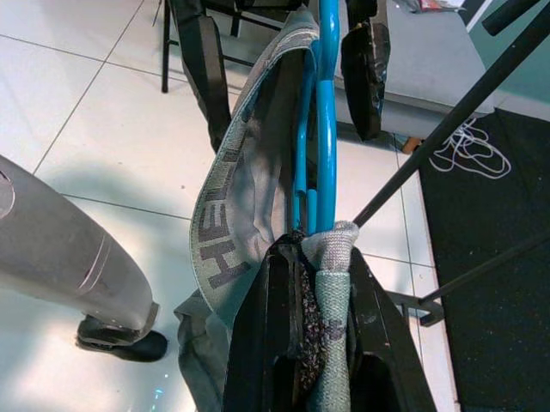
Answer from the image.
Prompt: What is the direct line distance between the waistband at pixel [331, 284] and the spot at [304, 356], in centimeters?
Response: 1.5

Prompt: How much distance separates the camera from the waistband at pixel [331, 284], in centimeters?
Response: 7.3

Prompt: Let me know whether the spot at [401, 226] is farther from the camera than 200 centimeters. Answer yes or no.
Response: no

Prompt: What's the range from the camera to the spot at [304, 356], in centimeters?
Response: 6.5

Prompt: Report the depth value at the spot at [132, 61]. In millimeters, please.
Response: 1177

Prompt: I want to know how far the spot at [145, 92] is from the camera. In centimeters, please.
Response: 112.2

